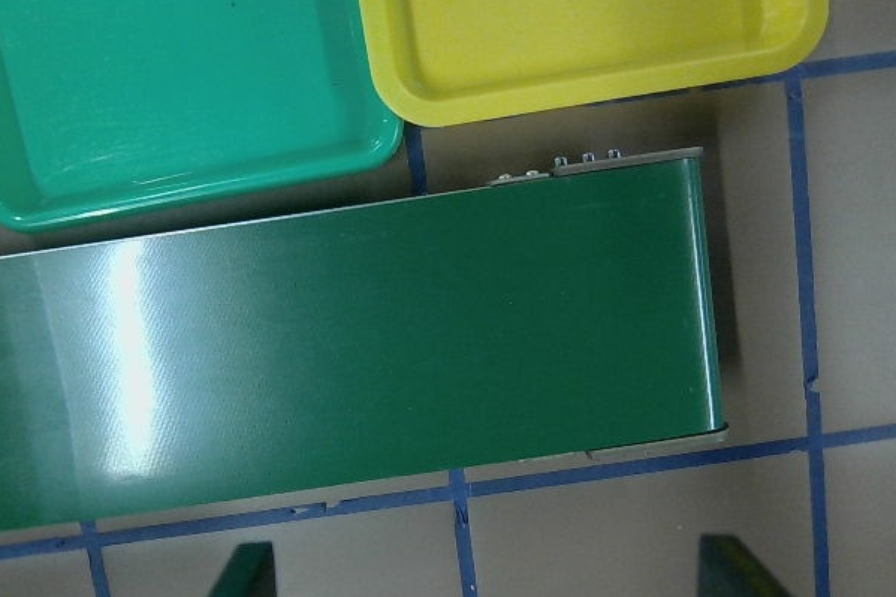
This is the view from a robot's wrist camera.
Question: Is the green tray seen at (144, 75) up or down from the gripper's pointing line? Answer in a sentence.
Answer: To aim directly at the green tray seen at (144, 75), the end effector must shift, in its own frame, up.

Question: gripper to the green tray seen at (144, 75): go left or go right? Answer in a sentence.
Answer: To reach the green tray seen at (144, 75), the hand has to go left.

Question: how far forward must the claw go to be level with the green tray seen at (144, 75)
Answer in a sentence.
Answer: Only counting the approach direction, the green tray seen at (144, 75) is forward of the fingertip plane by 0.277 m.

